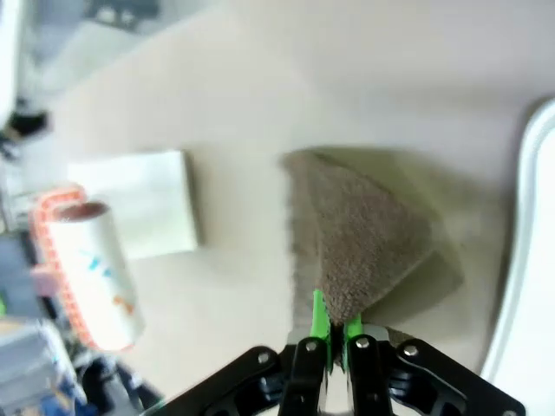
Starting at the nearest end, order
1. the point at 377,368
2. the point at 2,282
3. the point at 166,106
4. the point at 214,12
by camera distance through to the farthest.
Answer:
1. the point at 377,368
2. the point at 214,12
3. the point at 166,106
4. the point at 2,282

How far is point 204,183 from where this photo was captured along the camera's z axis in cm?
30.8

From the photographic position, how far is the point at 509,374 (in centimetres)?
17.0

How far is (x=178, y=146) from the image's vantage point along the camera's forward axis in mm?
319

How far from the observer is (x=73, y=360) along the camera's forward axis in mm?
1684

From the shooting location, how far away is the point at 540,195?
0.476ft

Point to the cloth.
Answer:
(364, 235)

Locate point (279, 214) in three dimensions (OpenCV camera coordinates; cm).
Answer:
(0.6, -0.3, 26.4)

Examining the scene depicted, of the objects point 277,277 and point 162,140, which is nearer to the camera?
point 277,277

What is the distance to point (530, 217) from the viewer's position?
0.146 metres

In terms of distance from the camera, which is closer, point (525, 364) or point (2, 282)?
point (525, 364)

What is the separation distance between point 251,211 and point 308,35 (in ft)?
0.515

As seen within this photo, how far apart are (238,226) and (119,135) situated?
0.759ft

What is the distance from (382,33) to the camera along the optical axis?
18.0 cm

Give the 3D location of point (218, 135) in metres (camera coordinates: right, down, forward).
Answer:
(-0.050, -0.076, 0.283)

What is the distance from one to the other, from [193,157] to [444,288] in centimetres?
25.4

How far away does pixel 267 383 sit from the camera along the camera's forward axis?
0.295 feet

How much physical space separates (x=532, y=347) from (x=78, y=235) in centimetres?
31.0
